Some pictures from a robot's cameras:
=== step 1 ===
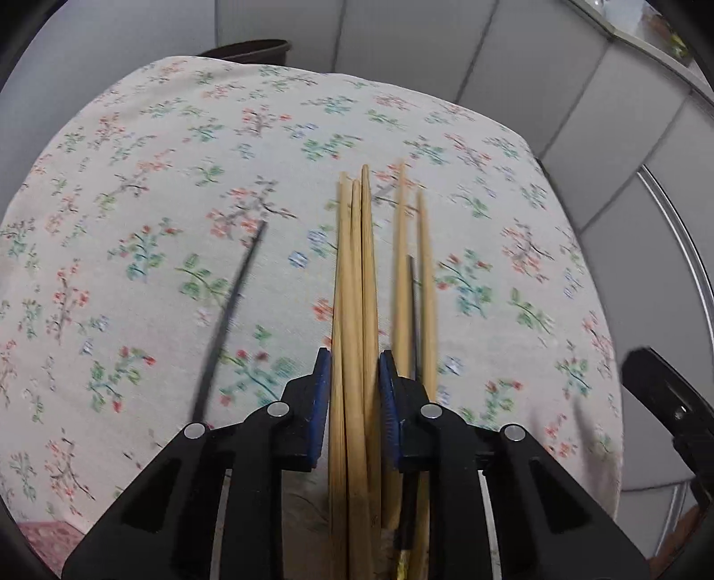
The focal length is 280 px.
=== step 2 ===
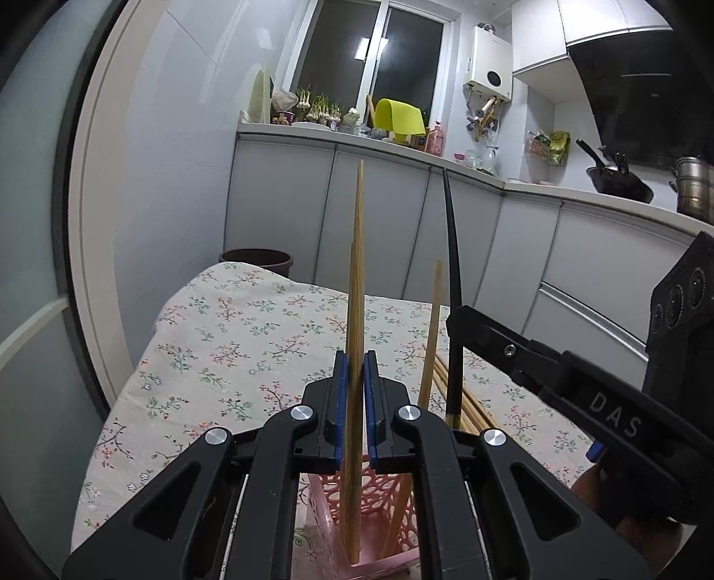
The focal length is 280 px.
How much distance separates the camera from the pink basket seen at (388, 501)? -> 17.0 cm
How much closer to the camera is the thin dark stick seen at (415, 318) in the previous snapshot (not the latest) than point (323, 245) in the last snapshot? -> 95.2 cm
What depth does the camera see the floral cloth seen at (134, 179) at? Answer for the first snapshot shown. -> 15.3 cm
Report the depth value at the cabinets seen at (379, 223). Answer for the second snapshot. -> 109.6 cm
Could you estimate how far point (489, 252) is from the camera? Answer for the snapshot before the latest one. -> 17.3 cm
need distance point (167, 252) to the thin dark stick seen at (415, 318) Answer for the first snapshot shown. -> 14.8 cm
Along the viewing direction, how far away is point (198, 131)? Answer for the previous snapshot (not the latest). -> 18.6 cm
